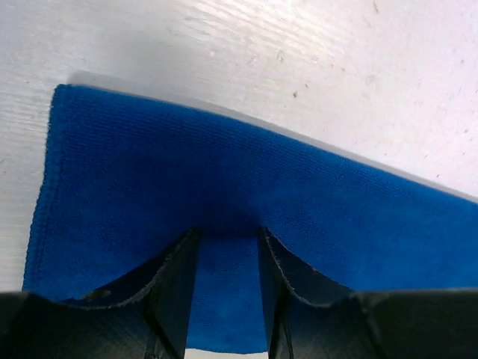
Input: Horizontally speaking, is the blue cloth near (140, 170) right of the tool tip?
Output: nope
